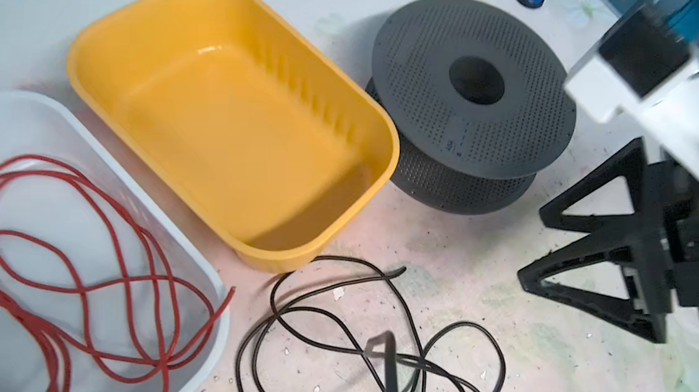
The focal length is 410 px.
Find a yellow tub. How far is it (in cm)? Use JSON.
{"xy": [231, 105], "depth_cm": 39.5}
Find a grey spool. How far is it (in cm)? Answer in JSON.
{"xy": [465, 84], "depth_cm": 40.4}
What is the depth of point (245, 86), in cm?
40.7
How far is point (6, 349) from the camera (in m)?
0.283
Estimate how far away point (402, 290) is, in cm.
36.3
